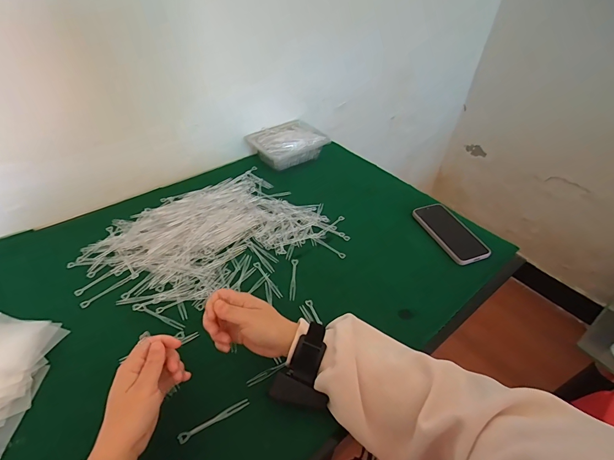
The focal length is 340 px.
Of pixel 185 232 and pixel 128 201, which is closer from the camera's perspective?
pixel 185 232

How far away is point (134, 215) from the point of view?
66.0 centimetres

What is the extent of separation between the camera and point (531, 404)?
346 mm

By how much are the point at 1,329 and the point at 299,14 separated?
33.05 inches

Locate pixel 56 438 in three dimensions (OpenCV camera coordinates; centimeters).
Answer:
(-28.8, 23.9, 39.0)

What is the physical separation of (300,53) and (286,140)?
249 mm

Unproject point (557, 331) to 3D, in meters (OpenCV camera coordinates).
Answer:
(0.968, 0.392, 1.317)

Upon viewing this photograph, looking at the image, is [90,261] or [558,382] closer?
[90,261]

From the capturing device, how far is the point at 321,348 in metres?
0.413

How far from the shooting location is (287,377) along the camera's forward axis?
411mm

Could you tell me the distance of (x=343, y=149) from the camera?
907 millimetres

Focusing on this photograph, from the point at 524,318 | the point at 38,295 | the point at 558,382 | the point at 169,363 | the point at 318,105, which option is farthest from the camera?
the point at 524,318

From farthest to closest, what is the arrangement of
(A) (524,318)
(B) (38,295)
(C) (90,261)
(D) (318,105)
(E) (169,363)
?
(A) (524,318) → (D) (318,105) → (C) (90,261) → (B) (38,295) → (E) (169,363)

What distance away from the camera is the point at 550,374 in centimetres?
120.7

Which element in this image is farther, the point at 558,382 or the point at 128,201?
the point at 558,382

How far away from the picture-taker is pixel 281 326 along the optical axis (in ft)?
1.384

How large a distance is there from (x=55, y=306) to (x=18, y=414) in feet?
0.508

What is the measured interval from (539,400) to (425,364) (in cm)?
11.5

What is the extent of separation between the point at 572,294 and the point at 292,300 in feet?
4.544

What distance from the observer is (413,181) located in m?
1.601

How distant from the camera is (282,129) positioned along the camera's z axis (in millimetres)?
860

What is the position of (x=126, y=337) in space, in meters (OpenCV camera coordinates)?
(-0.259, 0.154, 0.488)

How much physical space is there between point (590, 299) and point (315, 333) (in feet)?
4.655
